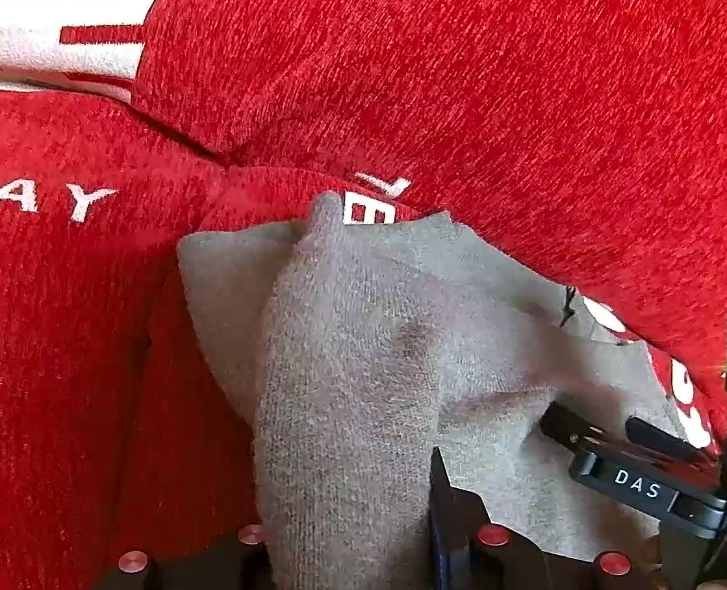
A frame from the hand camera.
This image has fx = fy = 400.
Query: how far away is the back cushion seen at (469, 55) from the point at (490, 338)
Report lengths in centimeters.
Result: 15.5 cm
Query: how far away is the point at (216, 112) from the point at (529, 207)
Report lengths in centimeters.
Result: 20.3 cm
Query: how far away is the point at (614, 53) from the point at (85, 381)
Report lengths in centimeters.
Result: 30.8 cm
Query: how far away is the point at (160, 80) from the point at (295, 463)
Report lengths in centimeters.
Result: 21.6 cm
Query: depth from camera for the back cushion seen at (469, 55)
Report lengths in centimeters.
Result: 17.8 cm
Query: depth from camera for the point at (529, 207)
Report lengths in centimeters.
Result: 24.6 cm
